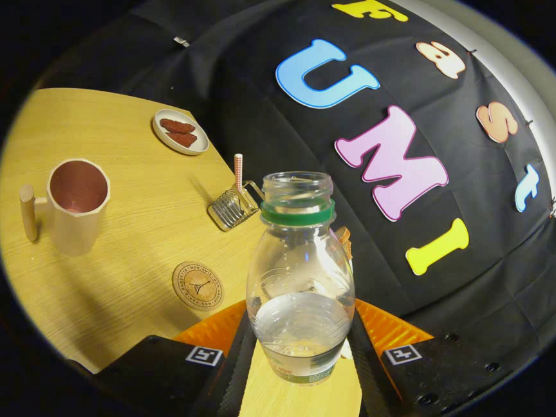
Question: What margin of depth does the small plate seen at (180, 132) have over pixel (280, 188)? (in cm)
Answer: 47.4 centimetres

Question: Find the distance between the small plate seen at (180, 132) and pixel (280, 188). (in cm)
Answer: 62.0 centimetres

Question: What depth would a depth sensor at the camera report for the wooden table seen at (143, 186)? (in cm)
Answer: 36.6 centimetres

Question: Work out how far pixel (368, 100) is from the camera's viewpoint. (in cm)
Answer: 58.1 centimetres

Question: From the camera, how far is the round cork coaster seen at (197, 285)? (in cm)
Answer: 31.8 centimetres

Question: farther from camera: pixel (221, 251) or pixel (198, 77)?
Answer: pixel (198, 77)

